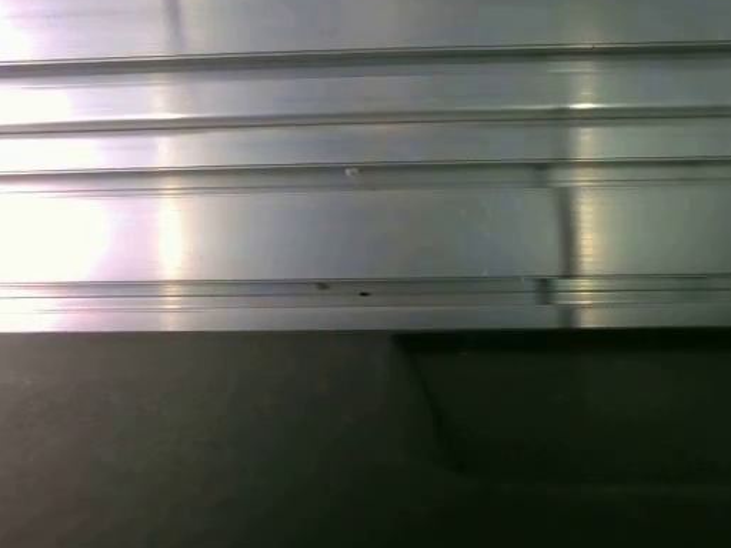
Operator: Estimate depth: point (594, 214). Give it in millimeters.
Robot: 223 millimeters
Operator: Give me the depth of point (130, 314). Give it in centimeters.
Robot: 23.3 centimeters
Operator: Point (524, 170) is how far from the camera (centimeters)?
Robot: 21.7 centimeters
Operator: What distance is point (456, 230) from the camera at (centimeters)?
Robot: 22.4 centimeters
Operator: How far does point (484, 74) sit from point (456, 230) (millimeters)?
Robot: 59 millimeters
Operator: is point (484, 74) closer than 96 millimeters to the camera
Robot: No
